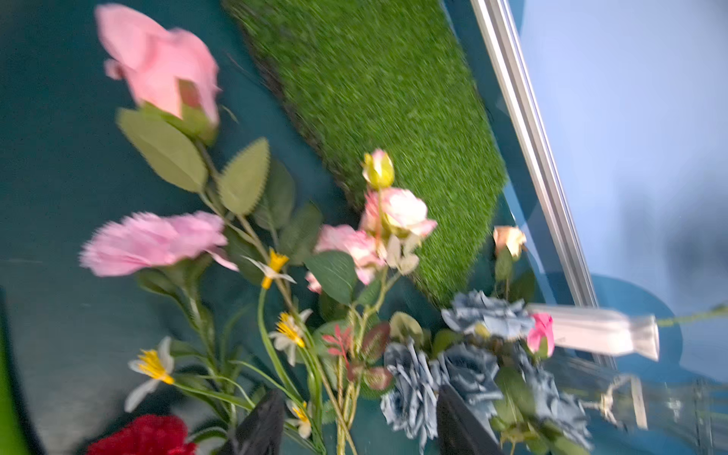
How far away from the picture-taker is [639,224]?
39.1 centimetres

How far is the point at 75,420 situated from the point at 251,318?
0.340 ft

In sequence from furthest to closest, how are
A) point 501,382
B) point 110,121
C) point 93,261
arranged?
point 501,382 > point 110,121 > point 93,261

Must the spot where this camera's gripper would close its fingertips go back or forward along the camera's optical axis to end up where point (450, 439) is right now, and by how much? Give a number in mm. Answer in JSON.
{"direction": "back", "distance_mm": 20}

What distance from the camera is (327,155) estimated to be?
24.0cm

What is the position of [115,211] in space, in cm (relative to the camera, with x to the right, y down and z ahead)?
(-15.2, -2.0, 15.9)

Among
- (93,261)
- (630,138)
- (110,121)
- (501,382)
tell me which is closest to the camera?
(93,261)

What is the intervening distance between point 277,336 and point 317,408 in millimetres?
65

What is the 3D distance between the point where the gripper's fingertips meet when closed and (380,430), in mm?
217

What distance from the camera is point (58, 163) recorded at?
146mm

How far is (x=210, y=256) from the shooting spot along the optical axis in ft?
0.55

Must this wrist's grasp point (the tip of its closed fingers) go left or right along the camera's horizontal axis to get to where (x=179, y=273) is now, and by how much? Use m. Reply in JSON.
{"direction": "left", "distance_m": 0.108}

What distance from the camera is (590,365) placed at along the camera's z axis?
0.40 meters

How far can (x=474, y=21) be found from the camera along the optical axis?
1.130 ft

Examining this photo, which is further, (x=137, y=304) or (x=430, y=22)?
(x=430, y=22)

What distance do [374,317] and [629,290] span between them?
0.52 meters

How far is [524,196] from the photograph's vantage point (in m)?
0.44

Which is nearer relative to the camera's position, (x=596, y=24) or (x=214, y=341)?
(x=214, y=341)

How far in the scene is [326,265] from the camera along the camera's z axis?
0.18 meters

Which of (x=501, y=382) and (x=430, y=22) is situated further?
(x=430, y=22)

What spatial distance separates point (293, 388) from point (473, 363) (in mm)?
180

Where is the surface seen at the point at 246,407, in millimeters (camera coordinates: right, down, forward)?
(-81, 109, 183)

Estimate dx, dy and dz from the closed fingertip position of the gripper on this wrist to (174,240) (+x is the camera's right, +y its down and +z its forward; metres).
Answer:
(-0.101, -0.053, 0.044)

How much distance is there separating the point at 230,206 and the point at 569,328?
44.4 centimetres

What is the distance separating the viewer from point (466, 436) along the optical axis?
0.07 m

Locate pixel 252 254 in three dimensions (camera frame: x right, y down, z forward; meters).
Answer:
(-0.073, 0.006, 0.173)

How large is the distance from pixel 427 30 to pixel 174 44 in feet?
1.01
